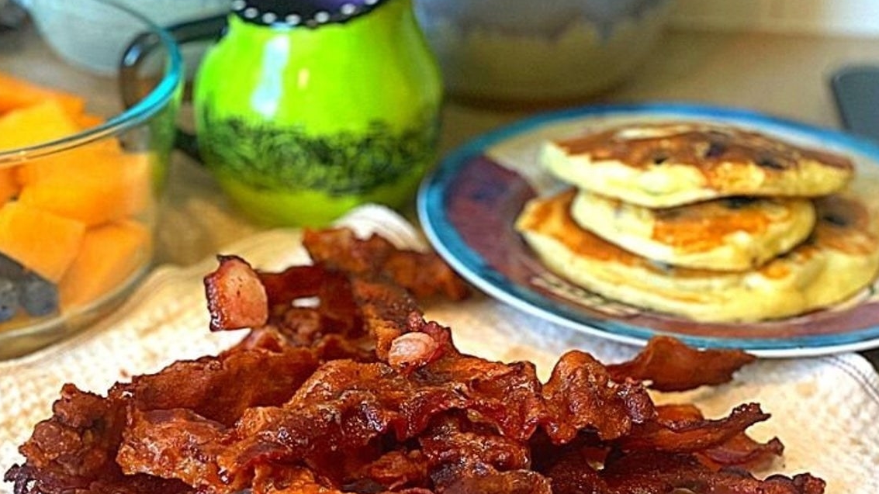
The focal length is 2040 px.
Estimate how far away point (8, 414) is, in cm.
70.4
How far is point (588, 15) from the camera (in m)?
0.917
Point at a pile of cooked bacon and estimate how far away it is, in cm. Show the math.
Position in the image: (374, 458)
Endpoints: (10, 471), (780, 446)
Size in the image = √((780 - 10)² + (471 - 446)²) = 770 px
True size ≈ 23.9 cm
Depth = focal length · true size / size in the image = 2040 · 23.9 / 770 = 63.3 cm
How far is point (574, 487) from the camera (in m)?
0.644
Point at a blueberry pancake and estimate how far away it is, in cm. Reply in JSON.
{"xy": [718, 293], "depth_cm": 74.4}
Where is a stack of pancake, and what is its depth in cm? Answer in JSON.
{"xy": [704, 222], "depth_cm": 74.5}
